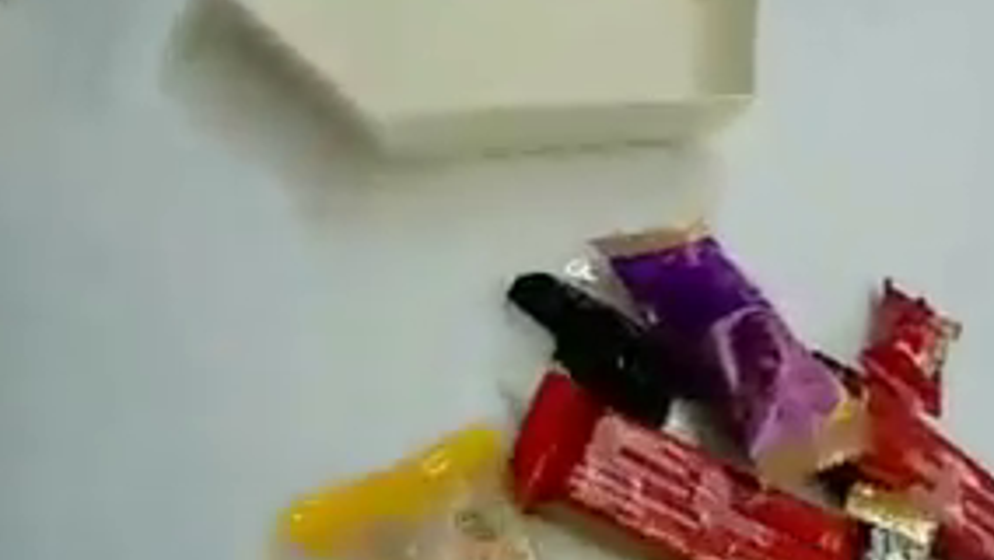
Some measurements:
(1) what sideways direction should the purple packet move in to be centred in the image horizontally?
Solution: Left.
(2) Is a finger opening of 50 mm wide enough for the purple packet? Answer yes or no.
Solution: Yes.
